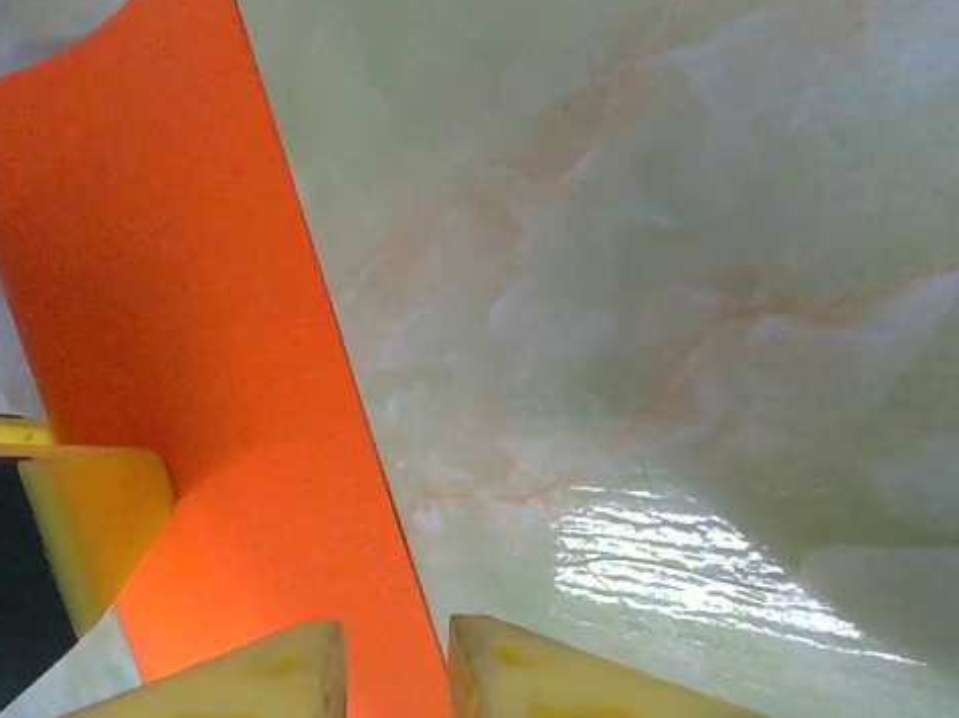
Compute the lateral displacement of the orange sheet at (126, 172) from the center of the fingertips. Something like 0.06 m to the left.
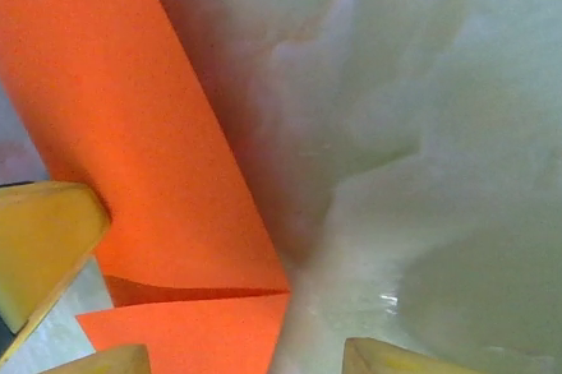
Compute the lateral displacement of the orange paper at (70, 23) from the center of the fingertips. Something like 0.04 m to the left.
